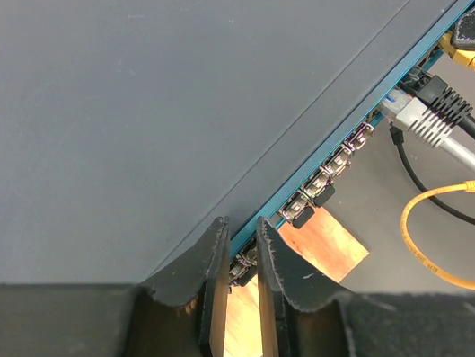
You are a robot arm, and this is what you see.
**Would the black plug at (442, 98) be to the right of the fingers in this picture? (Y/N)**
Y

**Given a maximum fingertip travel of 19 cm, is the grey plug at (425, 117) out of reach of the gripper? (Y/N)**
N

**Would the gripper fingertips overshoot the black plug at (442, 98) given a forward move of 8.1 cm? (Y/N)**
Y

